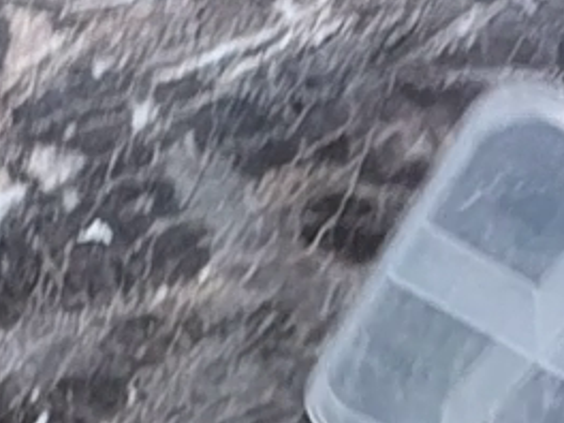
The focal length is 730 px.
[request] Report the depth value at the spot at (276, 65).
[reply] 150 mm
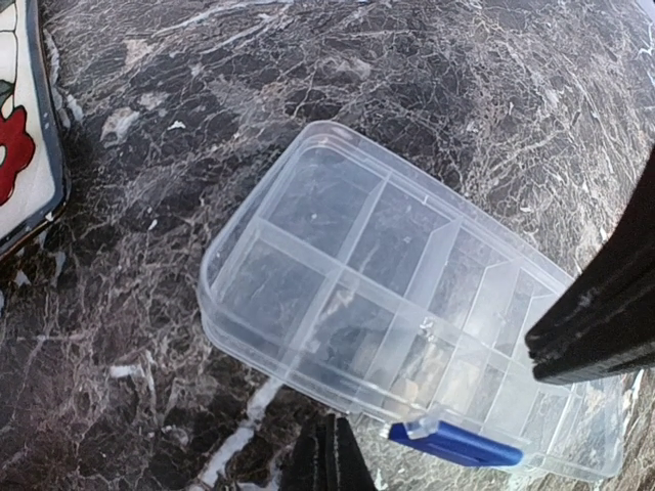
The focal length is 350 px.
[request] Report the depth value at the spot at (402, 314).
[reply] 108 mm
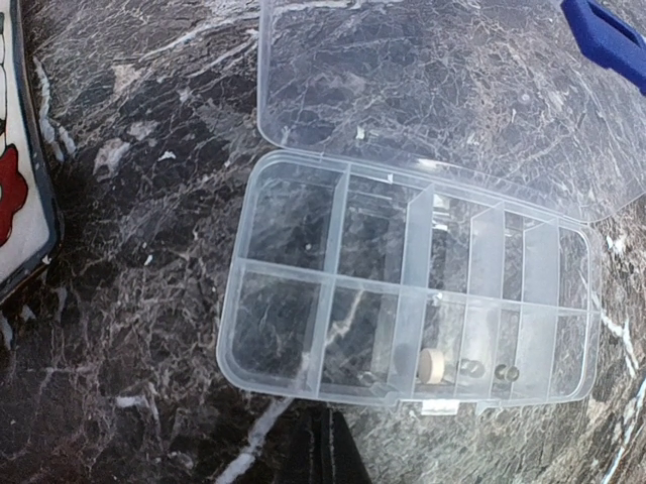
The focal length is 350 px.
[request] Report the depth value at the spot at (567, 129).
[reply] 133 mm
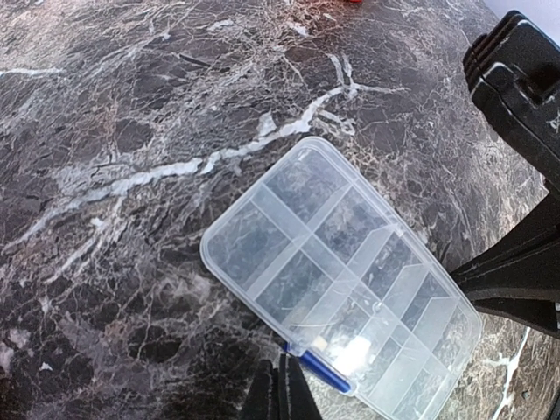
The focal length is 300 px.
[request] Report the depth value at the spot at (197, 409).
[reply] 96 mm
